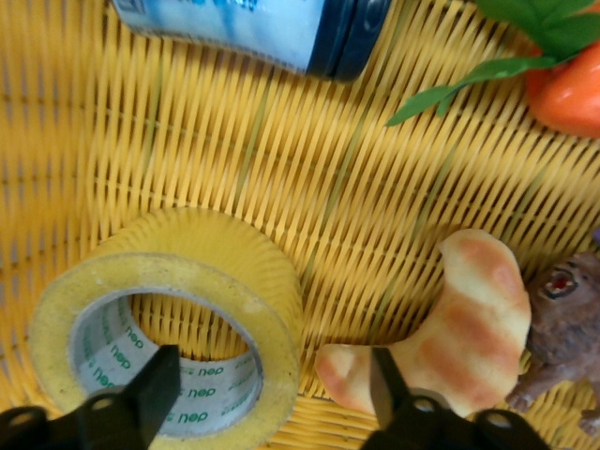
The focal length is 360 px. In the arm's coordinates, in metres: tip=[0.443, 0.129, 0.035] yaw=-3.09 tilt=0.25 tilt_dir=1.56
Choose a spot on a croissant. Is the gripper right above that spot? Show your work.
Croissant: pixel (450, 328)
Spot straight below the gripper: (278, 358)
Offset right in the image ≈ 0.081 m
Offset up in the image ≈ 0.006 m
Image right, in the arm's axes = (cos(yaw), sin(yaw)) = (cos(-3.09), sin(-3.09)) = (-0.999, -0.052)
Image up, in the arm's axes = (-sin(yaw), cos(yaw)) = (0.052, -0.999)
Move = offset right × image right + offset up × image up = 0.081 × (-0.999, -0.052) + 0.006 × (0.052, -0.999) = (-0.081, -0.010) m
Goal = tip + move = (0.443, 0.129) + (-0.081, -0.010) = (0.362, 0.119) m
Length of the move = √((-0.081)² + (-0.010)²) = 0.082 m
Lined up (within 0.02 m)? 0.082 ≥ 0.02, so no
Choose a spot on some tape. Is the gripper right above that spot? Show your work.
Tape: pixel (164, 337)
Spot straight below the gripper: (278, 358)
Offset right in the image ≈ -0.066 m
Offset up in the image ≈ -0.016 m (measured parallel to the ground, though from here the point appears above the landing spot)
Image right, in the arm's axes = (cos(yaw), sin(yaw)) = (cos(-3.09), sin(-3.09)) = (-0.999, -0.052)
Image up, in the arm's axes = (-sin(yaw), cos(yaw)) = (0.052, -0.999)
Move = offset right × image right + offset up × image up = -0.066 × (-0.999, -0.052) + (-0.016) × (0.052, -0.999) = (0.065, 0.019) m
Goal = tip + move = (0.443, 0.129) + (0.065, 0.019) = (0.508, 0.148) m
Length of the move = √(0.065² + 0.019²) = 0.068 m
Lined up (within 0.02 m)? 0.068 ≥ 0.02, so no
